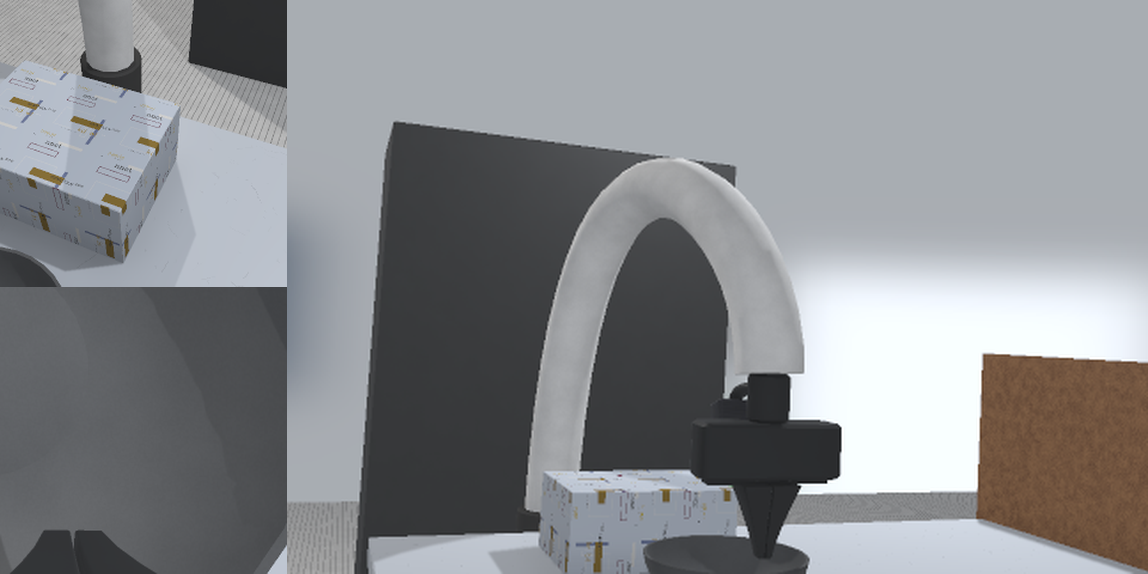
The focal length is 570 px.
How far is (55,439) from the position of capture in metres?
0.176

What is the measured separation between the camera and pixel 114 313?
16.8 cm

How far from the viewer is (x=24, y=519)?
17.7 cm

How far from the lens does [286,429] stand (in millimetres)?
148

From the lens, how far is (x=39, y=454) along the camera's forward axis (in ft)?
0.578

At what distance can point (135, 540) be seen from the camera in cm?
17.0

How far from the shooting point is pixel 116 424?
0.177m
